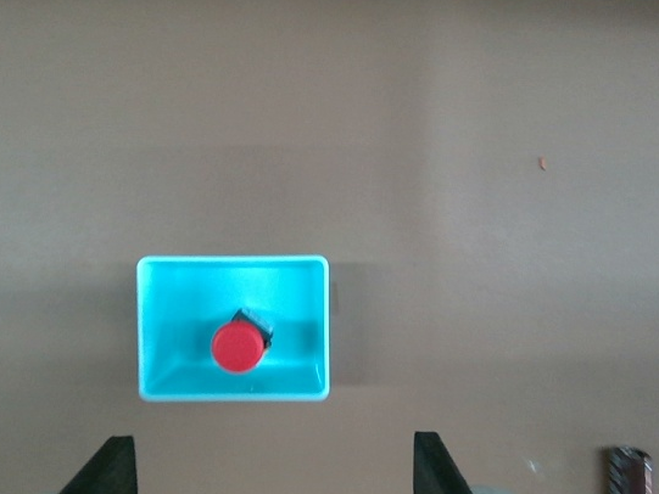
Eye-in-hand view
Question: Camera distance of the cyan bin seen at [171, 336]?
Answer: 41 cm

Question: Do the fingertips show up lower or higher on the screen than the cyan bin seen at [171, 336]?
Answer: lower

